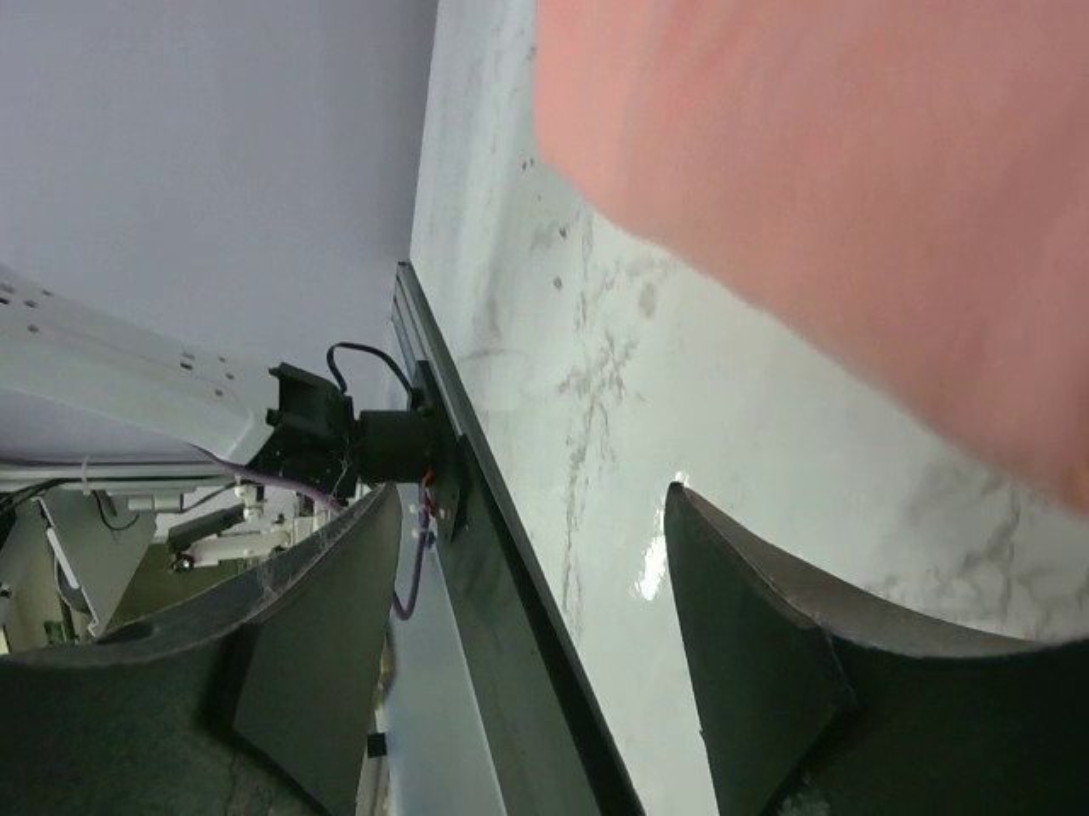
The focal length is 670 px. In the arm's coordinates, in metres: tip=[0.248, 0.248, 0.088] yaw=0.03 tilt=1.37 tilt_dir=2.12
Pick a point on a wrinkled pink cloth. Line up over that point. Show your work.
Wrinkled pink cloth: at (868, 162)
Where the gripper would land: (806, 500)
Offset right in the picture ≈ 0.031 m
Offset up in the picture ≈ 0.082 m
Picture right, in the arm's axes = (cos(yaw), sin(yaw)) = (cos(0.03), sin(0.03)) = (1.000, 0.030)
Picture up, in the arm's axes = (-sin(yaw), cos(yaw)) = (-0.030, 1.000)
Move = offset right · picture right + offset up · picture up = 0.031 · (1.000, 0.030) + 0.082 · (-0.030, 1.000) = (0.029, 0.083) m
Target = tip + move = (0.248, 0.248) + (0.029, 0.083) = (0.277, 0.331) m
Distance to move = √(0.029² + 0.083²) = 0.088 m
Lined up before the move (within 0.02 m)? 0.088 ≥ 0.02, so no
